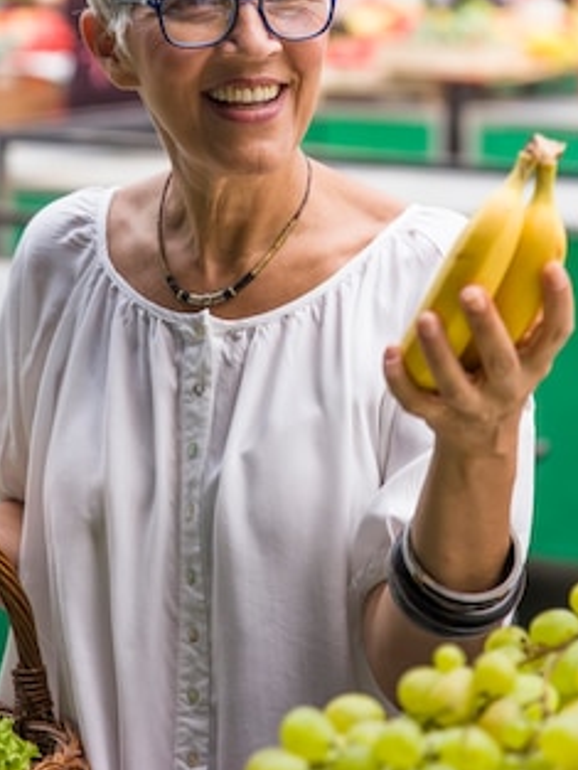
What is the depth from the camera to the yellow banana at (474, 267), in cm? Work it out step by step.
Edges: (531, 158), (414, 383)
Physical span across the view ≈ 16.1 cm
Span in pixels = sqrt((531 - 414)^2 + (383 - 158)^2) = 254 px
Focal length ≈ 2190 px
Depth = focal length * physical span / span in pixels = 2190 * 16.1 / 254 = 138.8 cm
